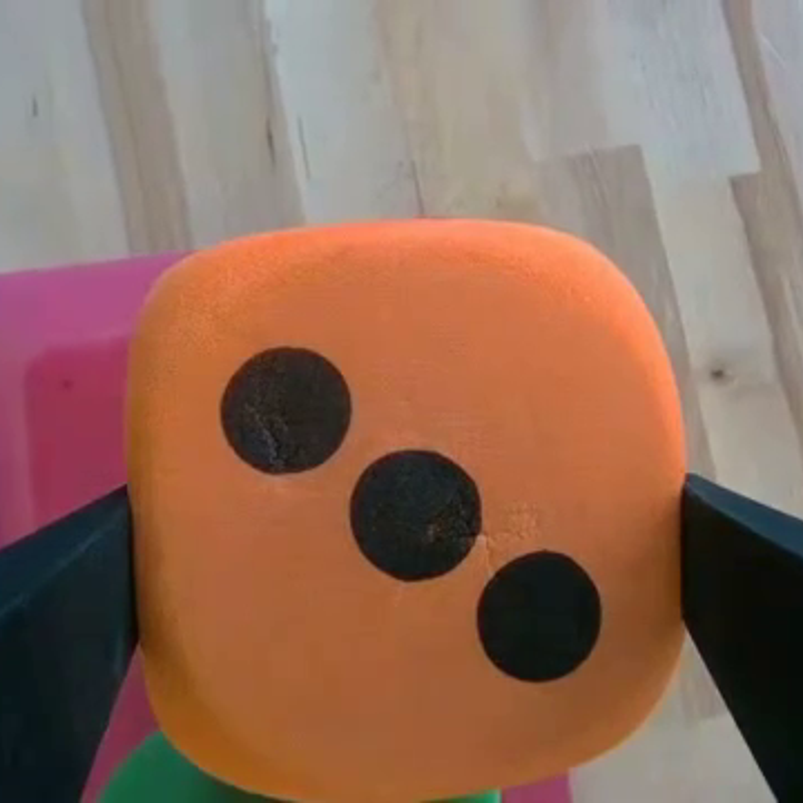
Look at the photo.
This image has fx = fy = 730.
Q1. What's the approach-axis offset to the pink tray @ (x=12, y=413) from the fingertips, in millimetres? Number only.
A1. 155

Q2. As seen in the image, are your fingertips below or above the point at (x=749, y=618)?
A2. above

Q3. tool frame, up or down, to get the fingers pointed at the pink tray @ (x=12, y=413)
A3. down

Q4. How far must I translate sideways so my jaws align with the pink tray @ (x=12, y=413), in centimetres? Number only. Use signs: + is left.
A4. +14.0

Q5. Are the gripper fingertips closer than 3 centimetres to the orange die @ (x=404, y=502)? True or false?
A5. true

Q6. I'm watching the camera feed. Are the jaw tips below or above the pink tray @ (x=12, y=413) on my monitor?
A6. below

